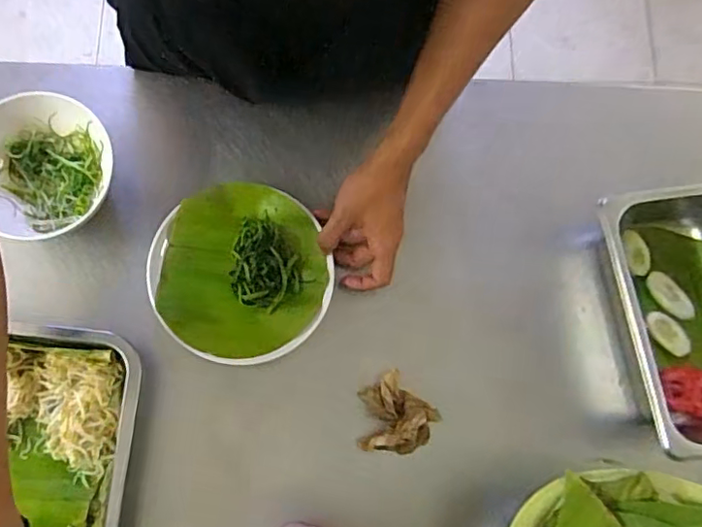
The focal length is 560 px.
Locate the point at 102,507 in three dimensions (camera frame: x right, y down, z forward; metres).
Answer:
(-0.248, 0.242, 0.515)

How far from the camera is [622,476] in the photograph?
0.538 metres

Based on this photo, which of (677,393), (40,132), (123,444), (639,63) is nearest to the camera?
(123,444)

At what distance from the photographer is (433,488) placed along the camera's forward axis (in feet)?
1.973

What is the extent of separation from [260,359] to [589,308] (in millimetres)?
370

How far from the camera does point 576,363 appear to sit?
25.93 inches

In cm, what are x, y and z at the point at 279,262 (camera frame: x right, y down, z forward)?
(-8.1, -0.1, 60.1)

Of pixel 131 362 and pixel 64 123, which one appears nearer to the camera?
pixel 131 362

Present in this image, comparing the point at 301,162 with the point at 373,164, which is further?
the point at 301,162

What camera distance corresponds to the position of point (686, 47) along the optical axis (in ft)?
6.979

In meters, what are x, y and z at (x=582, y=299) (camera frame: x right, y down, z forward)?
(0.247, 0.041, 0.689)

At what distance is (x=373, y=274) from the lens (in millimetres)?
604

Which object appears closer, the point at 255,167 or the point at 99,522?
the point at 99,522

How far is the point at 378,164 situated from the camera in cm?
55.0

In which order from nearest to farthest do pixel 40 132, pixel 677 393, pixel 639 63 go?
pixel 40 132
pixel 677 393
pixel 639 63

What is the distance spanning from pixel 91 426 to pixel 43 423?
54 millimetres

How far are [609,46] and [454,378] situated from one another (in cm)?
145.0

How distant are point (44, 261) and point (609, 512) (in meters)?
0.590

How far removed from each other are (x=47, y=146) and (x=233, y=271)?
0.842 ft

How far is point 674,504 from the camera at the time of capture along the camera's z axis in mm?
530

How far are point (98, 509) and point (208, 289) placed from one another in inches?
9.72

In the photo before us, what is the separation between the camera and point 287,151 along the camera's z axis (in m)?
0.656

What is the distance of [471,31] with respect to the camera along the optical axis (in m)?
0.508
